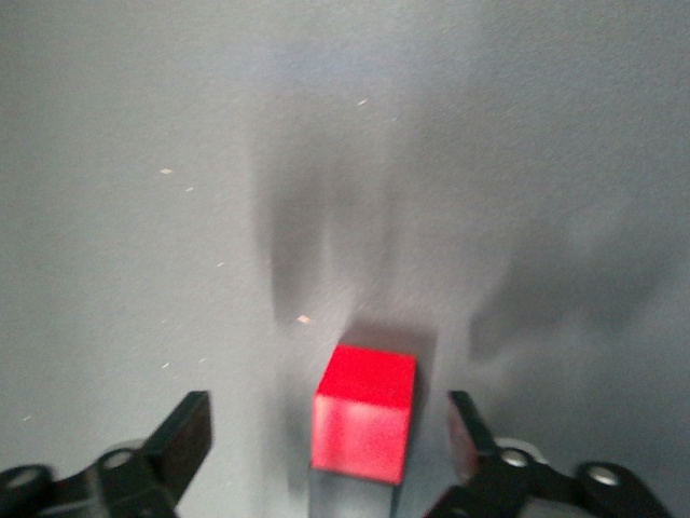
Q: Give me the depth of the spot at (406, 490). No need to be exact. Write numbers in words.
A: Eight inches.
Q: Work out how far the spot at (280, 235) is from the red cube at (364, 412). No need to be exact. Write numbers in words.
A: Three inches.
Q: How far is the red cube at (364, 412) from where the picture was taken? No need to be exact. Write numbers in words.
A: Five inches.
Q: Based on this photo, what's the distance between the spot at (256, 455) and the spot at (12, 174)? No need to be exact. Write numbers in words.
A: Seven inches.
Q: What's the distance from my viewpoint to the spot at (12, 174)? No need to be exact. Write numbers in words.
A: Seven inches.
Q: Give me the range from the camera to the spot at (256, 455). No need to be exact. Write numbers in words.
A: Eight inches.
